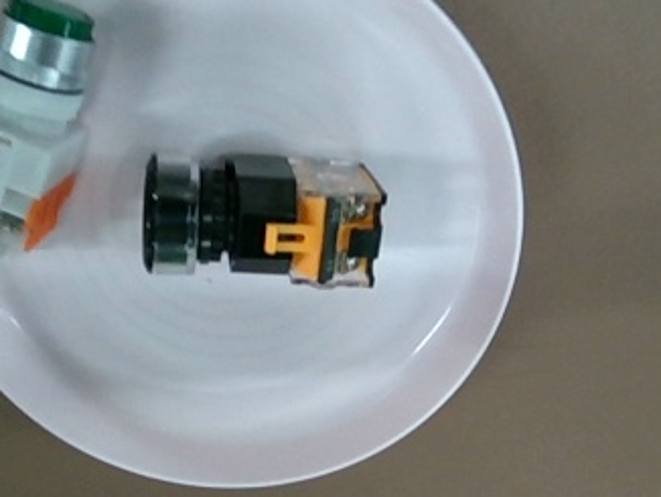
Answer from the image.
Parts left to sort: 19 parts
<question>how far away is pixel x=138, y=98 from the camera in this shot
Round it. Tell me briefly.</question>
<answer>Pixel x=138, y=98 appears at a camera distance of 0.24 metres.</answer>
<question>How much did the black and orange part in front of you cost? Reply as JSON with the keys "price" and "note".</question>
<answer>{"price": null, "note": "The price can't be told from the photo."}</answer>
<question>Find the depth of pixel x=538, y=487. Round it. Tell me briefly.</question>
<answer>Along the camera's viewing axis, pixel x=538, y=487 is 0.29 metres out.</answer>
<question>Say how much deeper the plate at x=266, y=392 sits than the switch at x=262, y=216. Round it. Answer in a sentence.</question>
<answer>The depth of the plate at x=266, y=392 minus the depth of the switch at x=262, y=216 comes out to 0.06 metres.</answer>
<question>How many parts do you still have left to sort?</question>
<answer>19 parts</answer>
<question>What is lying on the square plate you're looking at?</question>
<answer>The plate is round, not square, and it holds a black and orange part and another part with white and orange pieces.</answer>
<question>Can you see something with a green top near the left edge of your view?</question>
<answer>Yes, at the upper left.</answer>
